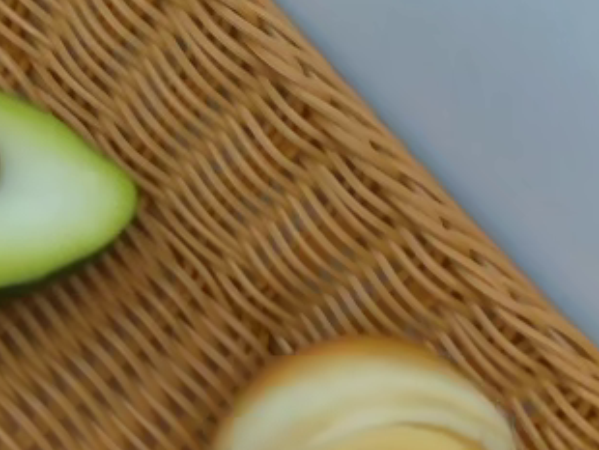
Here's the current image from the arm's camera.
The actual distance between the surface at x=570, y=24 and the surface at x=451, y=439 is close to 8 cm.
A straight line from the surface at x=285, y=118 to the surface at x=29, y=250 would be 7 cm long.
The scene depth at the surface at x=451, y=439 is 24 cm.
